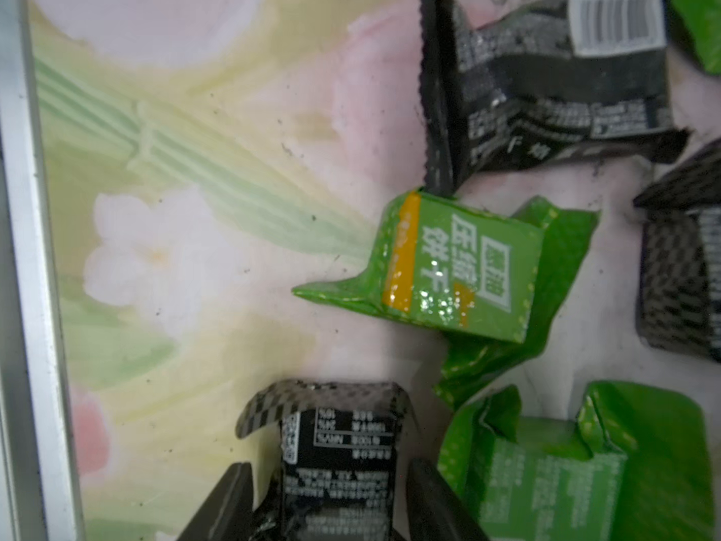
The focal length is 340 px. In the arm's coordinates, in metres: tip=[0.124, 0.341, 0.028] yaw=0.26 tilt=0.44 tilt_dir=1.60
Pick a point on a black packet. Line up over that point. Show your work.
Black packet: pixel (338, 493)
Going straight down, the gripper lands at: (328, 481)
Error right in the image ≈ 0.002 m
Error up in the image ≈ -0.001 m
Image right, in the arm's axes = (cos(yaw), sin(yaw)) = (cos(0.26), sin(0.26)) = (0.966, 0.257)
Image up, in the arm's axes = (-sin(yaw), cos(yaw)) = (-0.257, 0.966)
Move = error right × image right + error up × image up = 0.002 × (0.966, 0.257) + (-0.001) × (-0.257, 0.966) = (0.002, 0.000) m
Target = tip + move = (0.124, 0.341) + (0.002, 0.000) = (0.126, 0.341) m
Distance to move = √(0.002² + 0.000²) = 0.002 m
Lined up to begin with (within 0.02 m)? 0.002 < 0.02, so yes
